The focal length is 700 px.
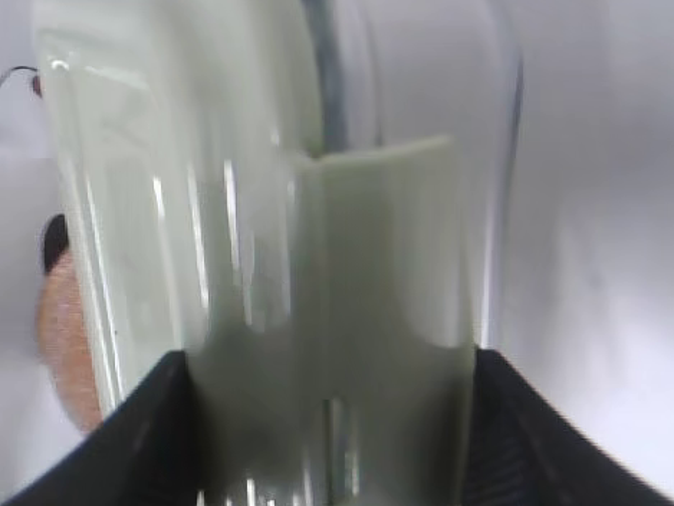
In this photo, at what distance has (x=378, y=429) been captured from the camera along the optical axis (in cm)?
8.9

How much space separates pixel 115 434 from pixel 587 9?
0.107 meters

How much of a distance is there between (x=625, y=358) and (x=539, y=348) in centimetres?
2.1

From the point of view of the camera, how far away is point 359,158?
7.6 centimetres

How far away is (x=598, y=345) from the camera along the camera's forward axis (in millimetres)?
149

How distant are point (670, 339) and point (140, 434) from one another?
0.100 meters

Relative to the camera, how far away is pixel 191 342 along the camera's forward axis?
9.8 cm

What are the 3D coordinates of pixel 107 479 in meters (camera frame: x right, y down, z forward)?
(-0.026, 0.025, 0.079)

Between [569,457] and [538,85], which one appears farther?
[538,85]

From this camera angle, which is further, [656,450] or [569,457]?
[656,450]

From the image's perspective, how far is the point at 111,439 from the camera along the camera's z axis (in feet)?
0.289

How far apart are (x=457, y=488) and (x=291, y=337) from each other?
39 millimetres

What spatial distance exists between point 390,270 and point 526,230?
3.20 inches

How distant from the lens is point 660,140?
0.126 metres

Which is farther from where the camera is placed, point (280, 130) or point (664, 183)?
point (664, 183)

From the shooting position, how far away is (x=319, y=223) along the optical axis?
0.078 meters

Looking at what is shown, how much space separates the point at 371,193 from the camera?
0.077 meters

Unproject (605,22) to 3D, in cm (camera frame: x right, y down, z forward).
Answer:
(4.8, -4.1, 12.7)

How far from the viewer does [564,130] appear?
140 millimetres

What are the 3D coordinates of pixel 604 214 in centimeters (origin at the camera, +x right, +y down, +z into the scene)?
(5.2, -0.7, 13.9)

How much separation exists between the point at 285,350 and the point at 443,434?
0.026 m
